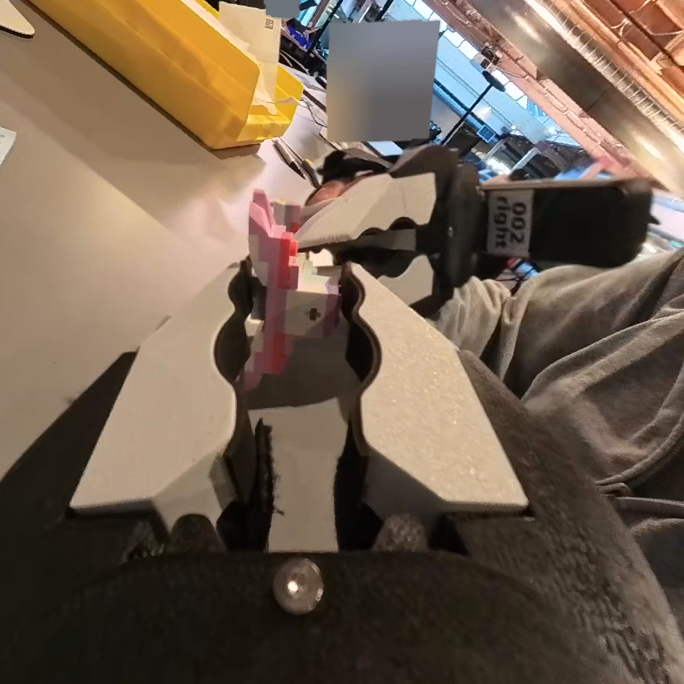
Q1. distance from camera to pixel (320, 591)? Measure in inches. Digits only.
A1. 2.1

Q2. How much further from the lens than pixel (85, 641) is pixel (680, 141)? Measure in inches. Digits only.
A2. 202.7

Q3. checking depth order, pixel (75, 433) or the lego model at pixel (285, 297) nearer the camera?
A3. pixel (75, 433)

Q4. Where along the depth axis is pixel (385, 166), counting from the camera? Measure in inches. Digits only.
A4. 7.9

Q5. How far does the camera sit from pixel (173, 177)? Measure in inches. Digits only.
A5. 12.8

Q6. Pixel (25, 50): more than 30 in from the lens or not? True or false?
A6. false

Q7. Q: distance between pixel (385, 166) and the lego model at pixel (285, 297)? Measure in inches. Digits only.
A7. 4.4

